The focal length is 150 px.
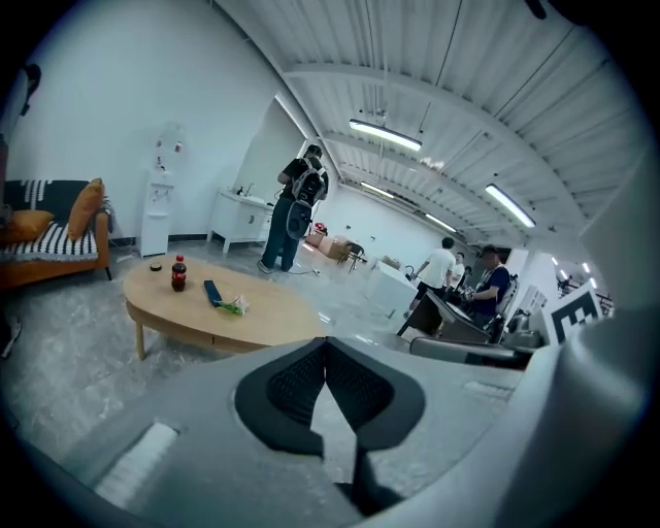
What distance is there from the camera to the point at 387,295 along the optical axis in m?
2.56

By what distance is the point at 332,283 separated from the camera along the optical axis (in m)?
2.71

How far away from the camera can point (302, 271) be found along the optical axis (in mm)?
2576

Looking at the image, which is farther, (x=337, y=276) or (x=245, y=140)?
(x=337, y=276)

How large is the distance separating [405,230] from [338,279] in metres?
3.20

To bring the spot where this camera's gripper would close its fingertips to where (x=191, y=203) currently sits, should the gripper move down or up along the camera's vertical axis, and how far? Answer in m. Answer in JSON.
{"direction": "up", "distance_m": 0.784}

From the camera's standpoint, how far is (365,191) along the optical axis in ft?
15.84

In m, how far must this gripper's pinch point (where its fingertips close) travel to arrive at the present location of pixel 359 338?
1.65

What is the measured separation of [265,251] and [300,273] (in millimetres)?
683

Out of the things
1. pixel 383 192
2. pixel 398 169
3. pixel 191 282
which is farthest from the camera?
pixel 383 192

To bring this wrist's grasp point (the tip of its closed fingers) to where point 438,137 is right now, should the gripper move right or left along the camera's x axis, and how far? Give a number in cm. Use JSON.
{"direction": "right", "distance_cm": 171.2}

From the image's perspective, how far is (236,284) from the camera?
780 mm

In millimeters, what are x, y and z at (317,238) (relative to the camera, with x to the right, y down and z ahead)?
(-326, -719, 4794)

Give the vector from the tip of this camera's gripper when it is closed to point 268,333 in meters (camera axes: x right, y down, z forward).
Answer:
(-0.250, 0.243, 0.475)

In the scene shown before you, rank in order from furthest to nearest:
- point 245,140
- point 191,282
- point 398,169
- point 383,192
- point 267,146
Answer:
point 383,192
point 398,169
point 267,146
point 245,140
point 191,282

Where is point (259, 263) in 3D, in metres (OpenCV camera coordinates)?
(-0.982, 0.025, 2.133)

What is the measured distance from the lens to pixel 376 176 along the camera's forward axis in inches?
174.49

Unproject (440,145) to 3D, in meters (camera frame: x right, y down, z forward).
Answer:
(1.862, -1.909, 1.863)

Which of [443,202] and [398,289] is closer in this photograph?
[398,289]

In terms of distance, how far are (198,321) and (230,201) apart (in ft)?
6.07

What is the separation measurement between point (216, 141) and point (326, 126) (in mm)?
2580

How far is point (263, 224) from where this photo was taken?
7.999ft

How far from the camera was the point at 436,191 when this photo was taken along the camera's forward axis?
11.212ft

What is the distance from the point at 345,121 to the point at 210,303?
3.60 m

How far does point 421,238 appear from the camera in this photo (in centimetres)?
463.9

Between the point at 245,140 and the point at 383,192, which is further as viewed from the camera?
the point at 383,192

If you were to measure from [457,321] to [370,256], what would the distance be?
409.7 cm
